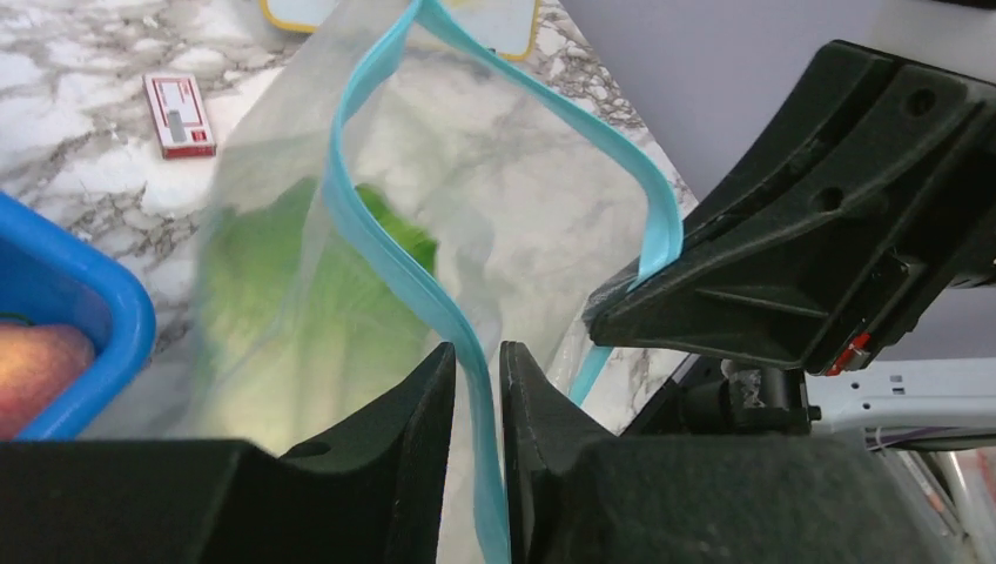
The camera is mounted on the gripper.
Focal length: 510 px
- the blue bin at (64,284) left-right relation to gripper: Left
